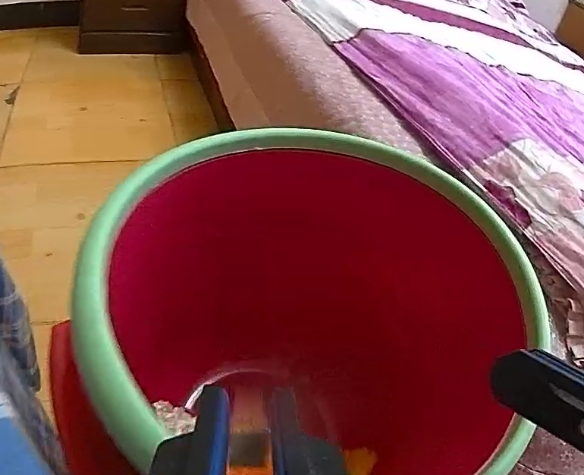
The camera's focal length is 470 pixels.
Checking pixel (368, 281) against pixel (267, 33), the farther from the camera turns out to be pixel (267, 33).
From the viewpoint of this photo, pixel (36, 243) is 899 mm away.
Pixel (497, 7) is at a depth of 1782 mm.
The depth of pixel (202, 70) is 1498 mm.
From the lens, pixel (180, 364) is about 377 mm away.
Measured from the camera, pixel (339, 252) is 344 mm away.
